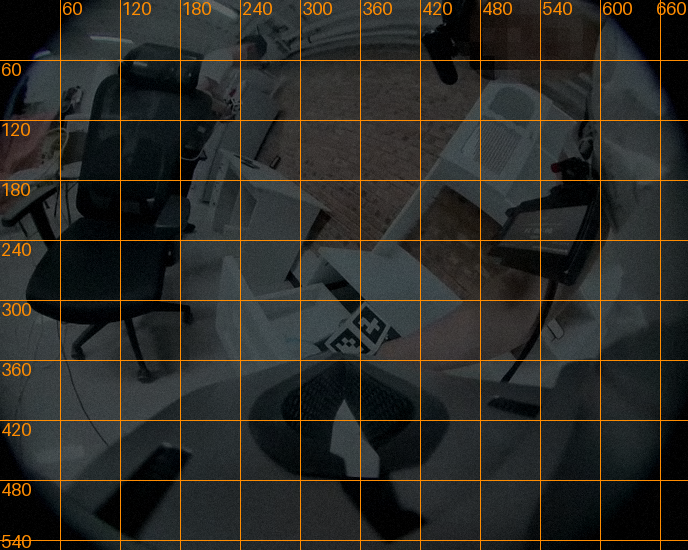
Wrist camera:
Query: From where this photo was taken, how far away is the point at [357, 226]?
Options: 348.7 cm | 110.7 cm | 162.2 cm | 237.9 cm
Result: 110.7 cm
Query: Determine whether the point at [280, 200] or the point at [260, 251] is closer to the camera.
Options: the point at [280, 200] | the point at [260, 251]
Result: the point at [280, 200]
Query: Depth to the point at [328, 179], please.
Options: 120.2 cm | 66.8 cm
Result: 120.2 cm
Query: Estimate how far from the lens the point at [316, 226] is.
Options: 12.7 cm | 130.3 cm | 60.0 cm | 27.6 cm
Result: 130.3 cm
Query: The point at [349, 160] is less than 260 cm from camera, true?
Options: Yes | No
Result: Yes
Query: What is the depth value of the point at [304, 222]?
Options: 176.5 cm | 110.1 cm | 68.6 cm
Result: 110.1 cm
